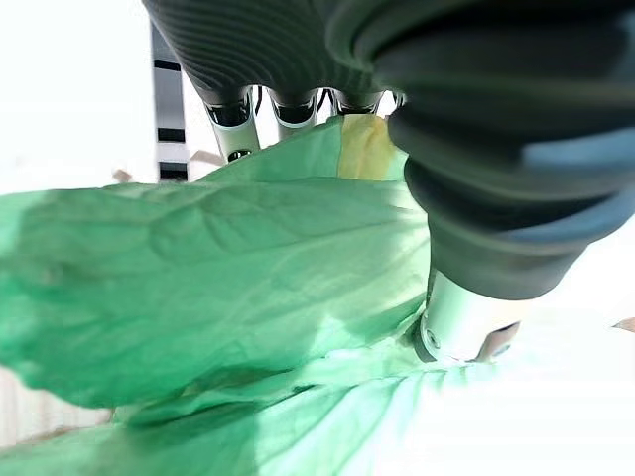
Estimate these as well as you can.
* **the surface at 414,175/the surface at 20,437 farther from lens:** The surface at 20,437.
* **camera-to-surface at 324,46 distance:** 7.4 cm.
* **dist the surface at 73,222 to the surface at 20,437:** 8.4 cm.
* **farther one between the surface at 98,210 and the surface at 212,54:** The surface at 98,210.
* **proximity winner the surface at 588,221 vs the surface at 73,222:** The surface at 588,221.
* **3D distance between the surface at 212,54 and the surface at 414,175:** 5.5 cm.
